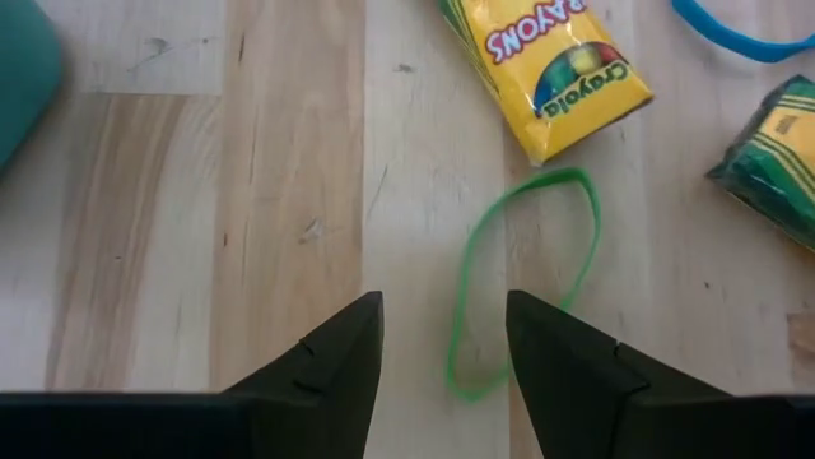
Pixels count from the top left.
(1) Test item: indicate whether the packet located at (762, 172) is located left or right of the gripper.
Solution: Right.
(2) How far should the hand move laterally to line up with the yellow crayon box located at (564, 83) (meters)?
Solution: Right: 0.030 m.
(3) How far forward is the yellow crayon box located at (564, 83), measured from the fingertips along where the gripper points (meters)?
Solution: 0.019 m.
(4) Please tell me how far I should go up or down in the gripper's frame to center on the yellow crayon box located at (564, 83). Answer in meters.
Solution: Up: 0.056 m.
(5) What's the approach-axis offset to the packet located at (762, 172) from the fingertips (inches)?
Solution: 0.6 in.
